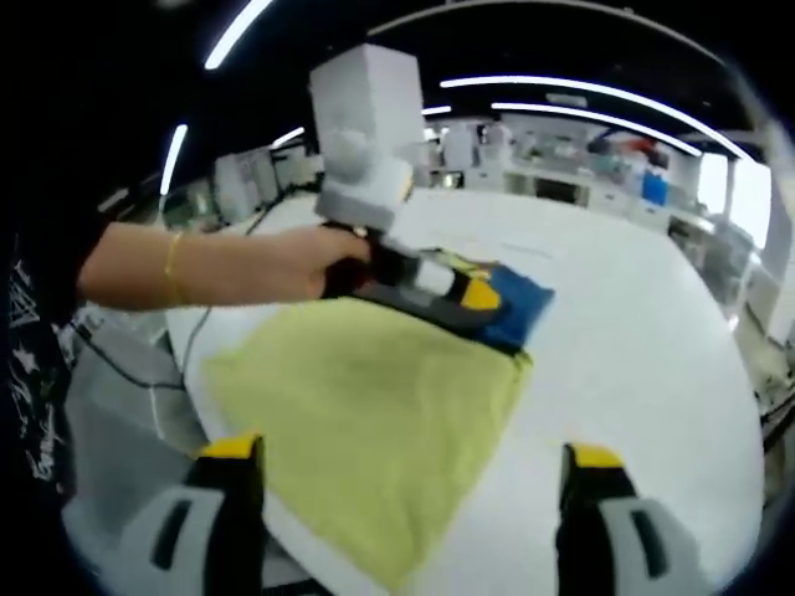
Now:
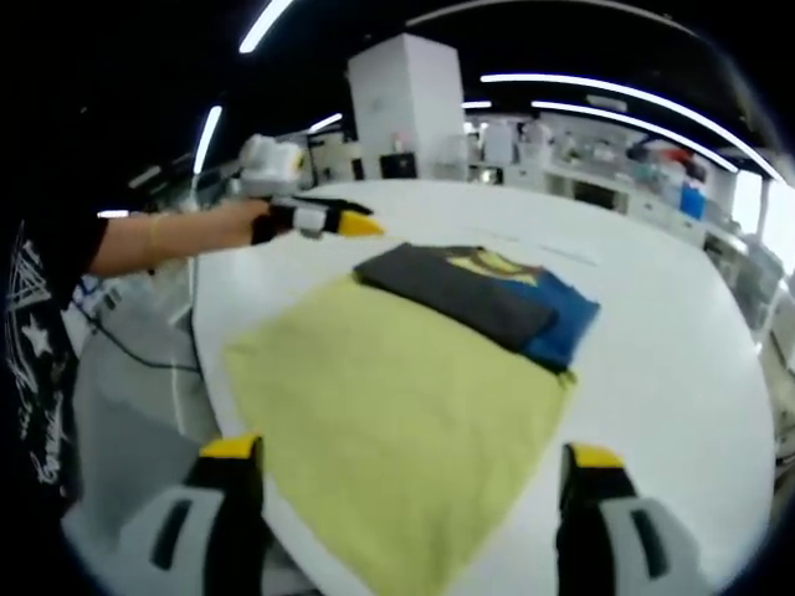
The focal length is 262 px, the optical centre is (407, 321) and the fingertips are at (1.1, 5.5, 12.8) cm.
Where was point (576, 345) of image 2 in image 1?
[531, 329]
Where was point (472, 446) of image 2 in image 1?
[438, 428]
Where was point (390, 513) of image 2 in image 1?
[369, 495]
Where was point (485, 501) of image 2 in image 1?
[454, 476]
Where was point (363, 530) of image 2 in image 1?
[346, 513]
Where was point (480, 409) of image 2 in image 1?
[442, 393]
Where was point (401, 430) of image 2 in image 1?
[374, 419]
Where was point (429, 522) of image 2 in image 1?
[405, 500]
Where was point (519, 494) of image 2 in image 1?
[485, 467]
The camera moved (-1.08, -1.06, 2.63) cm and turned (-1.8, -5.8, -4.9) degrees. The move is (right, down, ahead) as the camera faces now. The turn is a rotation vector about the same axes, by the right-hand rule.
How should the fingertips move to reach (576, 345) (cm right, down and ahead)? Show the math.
Match in image 1: (531, 329)
Lens distortion: too large to triangulate
Depth by eye ≈ 23.4 cm
Right of the camera ≈ 17.9 cm
Down from the camera ≈ 2.6 cm
From the fingertips = (right, down, depth) - fingertips = (17.9, 2.6, 23.4) - (1.1, 5.5, 12.8) = (16.8, -2.9, 10.6) cm
If I closed now, would that point be between the fingertips? no
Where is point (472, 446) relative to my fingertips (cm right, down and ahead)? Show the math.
Match in image 1: (438, 428)
Lens distortion: too large to triangulate
Depth by eye ≈ 18.0 cm
Right of the camera ≈ 5.0 cm
Down from the camera ≈ 9.6 cm
From the fingertips = (right, down, depth) - fingertips = (5.0, 9.6, 18.0) - (1.1, 5.5, 12.8) = (3.9, 4.1, 5.2) cm
If I closed now, would that point be between the fingertips? no
